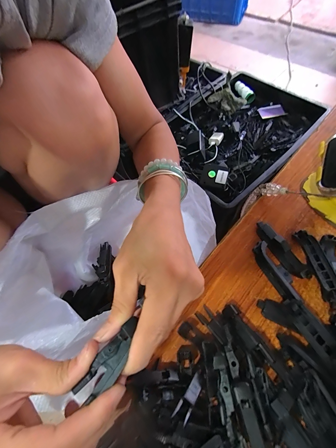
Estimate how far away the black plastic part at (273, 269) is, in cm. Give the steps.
Opposite edges: (258, 242), (298, 301)
Physical size: about 7.5 cm
Size in pixels = sqrt((298 - 258)^2 + (301 - 242)^2) = 71 px
Focal length: about 220 px
Depth = focal length * physical size / size in pixels = 220 * 7.5 / 71 = 23.2 cm
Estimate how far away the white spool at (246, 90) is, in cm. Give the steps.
Opposite edges: (234, 84), (254, 100)
Physical size: about 10.5 cm
Size in pixels = sqrt((254 - 234)^2 + (100 - 84)^2) = 26 px
Depth = focal length * physical size / size in pixels = 220 * 10.5 / 26 = 88.8 cm
